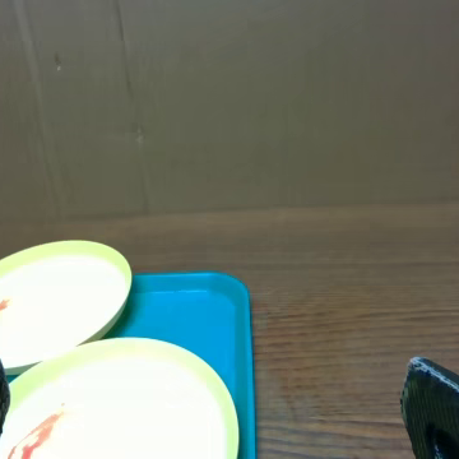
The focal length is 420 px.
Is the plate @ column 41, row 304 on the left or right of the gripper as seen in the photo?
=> Easy: left.
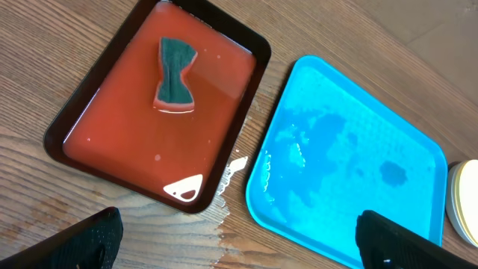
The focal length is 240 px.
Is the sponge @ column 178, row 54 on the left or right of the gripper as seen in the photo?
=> Easy: left.
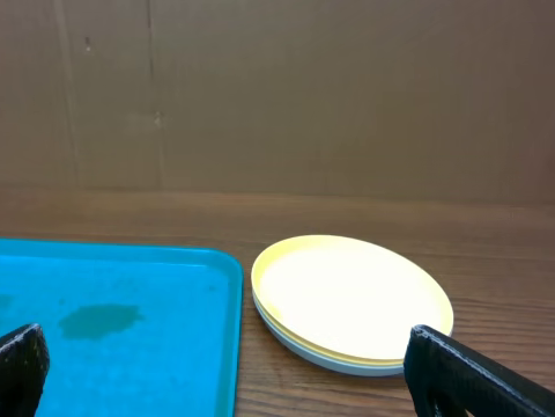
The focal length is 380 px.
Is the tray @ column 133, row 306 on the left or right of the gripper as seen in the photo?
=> Easy: left.
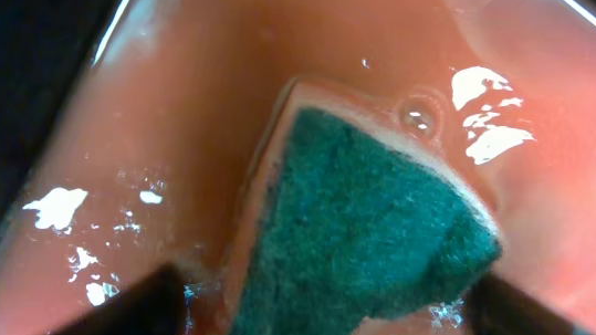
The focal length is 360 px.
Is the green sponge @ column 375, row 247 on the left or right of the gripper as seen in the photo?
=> Easy: right.
